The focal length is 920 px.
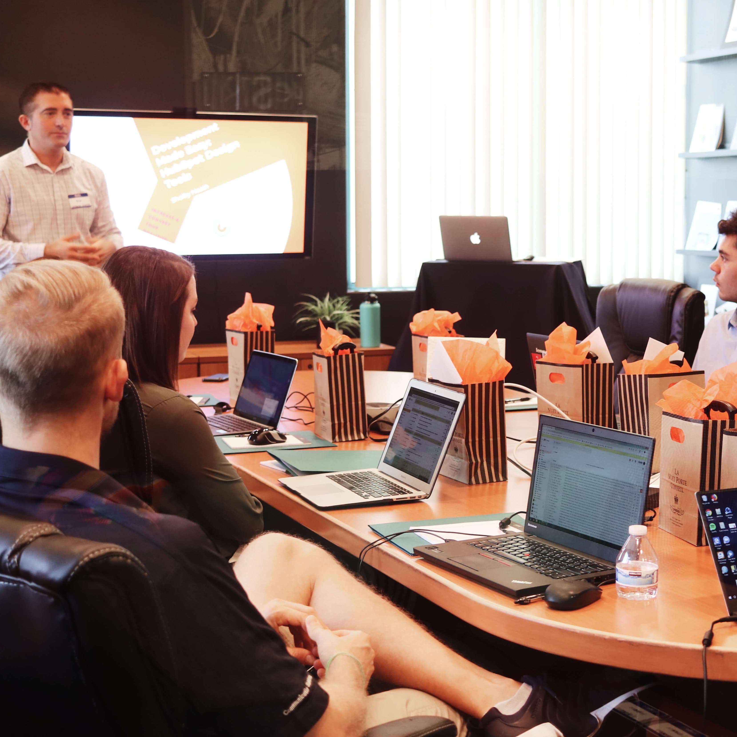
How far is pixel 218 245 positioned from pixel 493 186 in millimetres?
1878

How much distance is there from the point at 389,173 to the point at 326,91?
2.03 feet

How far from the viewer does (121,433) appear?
1.52 metres

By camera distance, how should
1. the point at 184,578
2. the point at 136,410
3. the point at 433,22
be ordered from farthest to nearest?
1. the point at 433,22
2. the point at 136,410
3. the point at 184,578

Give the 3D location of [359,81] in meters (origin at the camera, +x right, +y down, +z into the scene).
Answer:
(-0.05, -1.71, 5.43)

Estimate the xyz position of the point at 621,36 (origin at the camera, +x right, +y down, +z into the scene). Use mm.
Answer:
(1667, -2190, 6024)

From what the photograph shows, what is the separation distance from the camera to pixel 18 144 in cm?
468

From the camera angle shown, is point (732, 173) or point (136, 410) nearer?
point (136, 410)

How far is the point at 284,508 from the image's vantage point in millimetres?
2139

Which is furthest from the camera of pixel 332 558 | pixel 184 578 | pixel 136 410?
pixel 332 558

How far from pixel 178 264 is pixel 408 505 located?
2.53 ft

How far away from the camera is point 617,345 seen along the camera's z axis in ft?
11.6

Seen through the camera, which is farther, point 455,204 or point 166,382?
point 455,204

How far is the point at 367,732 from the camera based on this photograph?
1.23 metres

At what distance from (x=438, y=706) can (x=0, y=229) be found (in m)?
3.48

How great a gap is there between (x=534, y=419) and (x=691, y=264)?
3914 mm

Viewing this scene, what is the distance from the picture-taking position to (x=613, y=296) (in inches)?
139

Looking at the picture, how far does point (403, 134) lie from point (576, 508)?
13.9ft

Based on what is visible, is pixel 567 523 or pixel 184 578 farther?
pixel 567 523

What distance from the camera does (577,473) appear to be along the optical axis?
67.4 inches

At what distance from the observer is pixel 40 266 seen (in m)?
1.12

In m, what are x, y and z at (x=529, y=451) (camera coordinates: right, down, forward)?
(0.43, 0.22, 2.43)

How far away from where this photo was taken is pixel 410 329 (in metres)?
4.27
